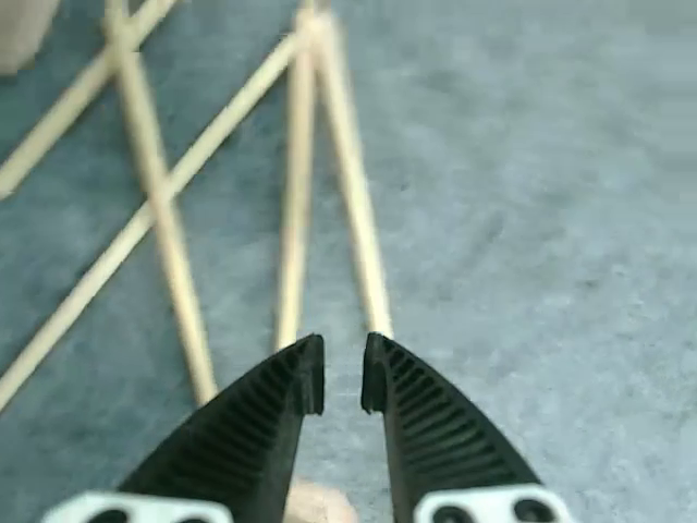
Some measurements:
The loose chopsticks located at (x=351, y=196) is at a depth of 6.3 inches.
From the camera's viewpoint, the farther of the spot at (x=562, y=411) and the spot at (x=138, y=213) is the spot at (x=562, y=411).
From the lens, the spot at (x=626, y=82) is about 6.7 inches away.
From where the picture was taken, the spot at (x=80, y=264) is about 5.9 inches away.
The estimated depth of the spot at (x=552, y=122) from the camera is 6.6 inches.
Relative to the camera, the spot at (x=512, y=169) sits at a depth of 6.6 inches.
